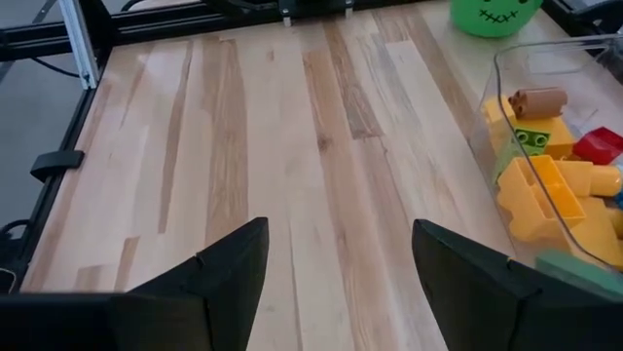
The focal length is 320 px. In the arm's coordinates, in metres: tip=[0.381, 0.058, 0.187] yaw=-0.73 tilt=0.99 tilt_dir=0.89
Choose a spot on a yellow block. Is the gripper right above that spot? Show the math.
Yellow block: pixel (594, 233)
Spot straight below the gripper: (343, 335)
Offset right in the picture ≈ 0.217 m
Offset up in the picture ≈ 0.068 m
Picture right, in the arm's axes = (cos(yaw), sin(yaw)) = (cos(-0.73), sin(-0.73)) = (0.745, -0.667)
Picture up, in the arm's axes = (-sin(yaw), cos(yaw)) = (0.667, 0.745)
Move = offset right × picture right + offset up × picture up = 0.217 × (0.745, -0.667) + 0.068 × (0.667, 0.745) = (0.207, -0.094) m
Target = tip + move = (0.381, 0.058) + (0.207, -0.094) = (0.588, -0.036) m
Length of the move = √(0.207² + (-0.094)²) = 0.227 m
Lined up (within 0.02 m)? 0.227 ≥ 0.02, so no
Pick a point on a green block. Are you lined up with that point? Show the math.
Green block: pixel (559, 264)
Spot straight below the gripper: (343, 335)
Offset right in the picture ≈ 0.173 m
Offset up in the picture ≈ 0.041 m
Picture right, in the arm's axes = (cos(yaw), sin(yaw)) = (cos(-0.73), sin(-0.73)) = (0.745, -0.667)
Picture up, in the arm's axes = (-sin(yaw), cos(yaw)) = (0.667, 0.745)
Move = offset right × picture right + offset up × picture up = 0.173 × (0.745, -0.667) + 0.041 × (0.667, 0.745) = (0.156, -0.085) m
Target = tip + move = (0.381, 0.058) + (0.156, -0.085) = (0.537, -0.027) m
Length of the move = √(0.156² + (-0.085)²) = 0.178 m
Lined up (within 0.02 m)? 0.178 ≥ 0.02, so no
